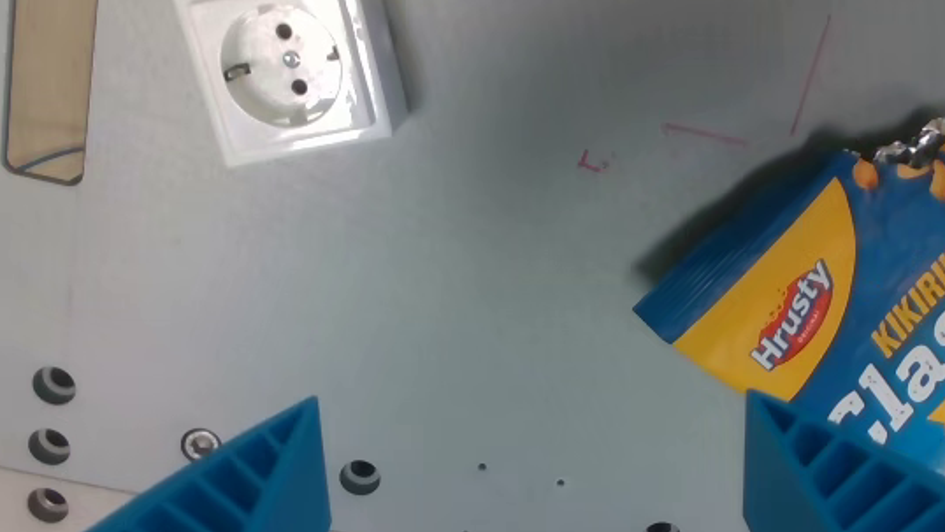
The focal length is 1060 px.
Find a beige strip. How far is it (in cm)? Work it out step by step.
Position in the image: (46, 44)
Opposite edges: (9, 44), (93, 49)
Span in the image = √((93 − 9)² + (49 − 44)²) = 84 px
Physical span ≈ 3.1 cm
Distance = focal length × physical span / span in the image = 1060 × 3.1 / 84 = 39.1 cm
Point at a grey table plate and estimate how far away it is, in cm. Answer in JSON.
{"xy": [536, 248], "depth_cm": 43.8}
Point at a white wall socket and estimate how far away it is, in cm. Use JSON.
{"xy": [290, 58], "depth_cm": 37.1}
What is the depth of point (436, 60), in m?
0.407
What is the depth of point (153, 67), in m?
0.407
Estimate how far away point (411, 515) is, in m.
0.492
